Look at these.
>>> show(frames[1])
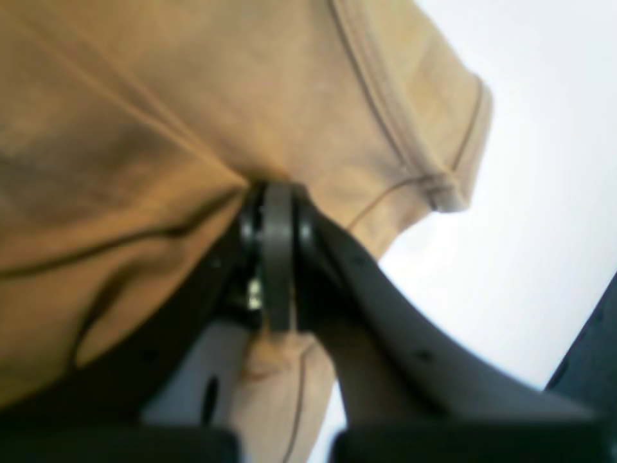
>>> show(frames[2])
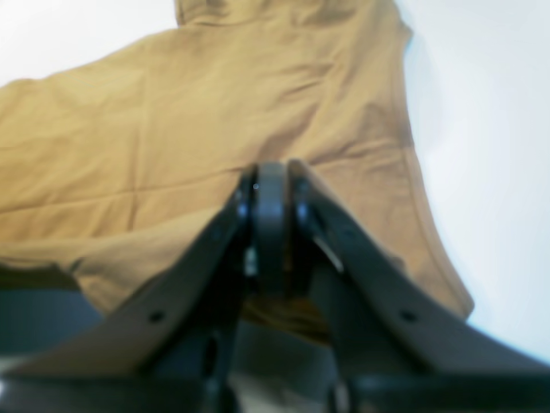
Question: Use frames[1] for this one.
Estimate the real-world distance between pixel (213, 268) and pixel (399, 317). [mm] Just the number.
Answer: 41

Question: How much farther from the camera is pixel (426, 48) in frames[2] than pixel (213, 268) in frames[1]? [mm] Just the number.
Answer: 176

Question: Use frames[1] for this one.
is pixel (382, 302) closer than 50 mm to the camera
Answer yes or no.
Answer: no

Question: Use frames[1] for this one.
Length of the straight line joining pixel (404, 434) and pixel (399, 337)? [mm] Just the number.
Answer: 24

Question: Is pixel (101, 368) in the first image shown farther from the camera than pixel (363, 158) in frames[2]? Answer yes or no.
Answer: no

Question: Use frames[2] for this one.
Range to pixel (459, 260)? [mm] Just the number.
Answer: 198

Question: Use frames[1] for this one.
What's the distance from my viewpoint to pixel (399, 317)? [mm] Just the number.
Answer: 67

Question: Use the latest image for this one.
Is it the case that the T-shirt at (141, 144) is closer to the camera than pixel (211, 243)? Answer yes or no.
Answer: no

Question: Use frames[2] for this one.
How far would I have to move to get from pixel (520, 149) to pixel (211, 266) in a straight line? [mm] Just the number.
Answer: 232

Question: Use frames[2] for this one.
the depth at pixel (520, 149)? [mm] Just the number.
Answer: 208

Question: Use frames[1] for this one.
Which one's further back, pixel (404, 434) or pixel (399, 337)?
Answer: pixel (399, 337)

